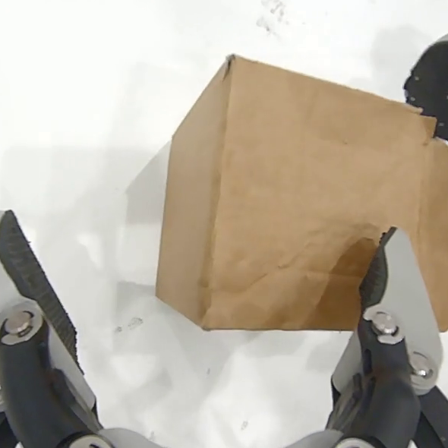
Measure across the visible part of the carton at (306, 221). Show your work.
Real span ~ 7.9 cm
Edges: (306, 76), (306, 329)
Span in the image = 329 - 76 = 253 px
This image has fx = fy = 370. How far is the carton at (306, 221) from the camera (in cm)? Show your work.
Distance from the camera = focal length * real span / span in the image = 370 * 7.9 / 253 = 11.6 cm
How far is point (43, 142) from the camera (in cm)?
16.6
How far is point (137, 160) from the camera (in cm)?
17.8
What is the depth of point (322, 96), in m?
0.117
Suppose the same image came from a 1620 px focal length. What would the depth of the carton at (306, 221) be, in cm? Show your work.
Distance from the camera = focal length * real span / span in the image = 1620 * 7.9 / 253 = 50.6 cm
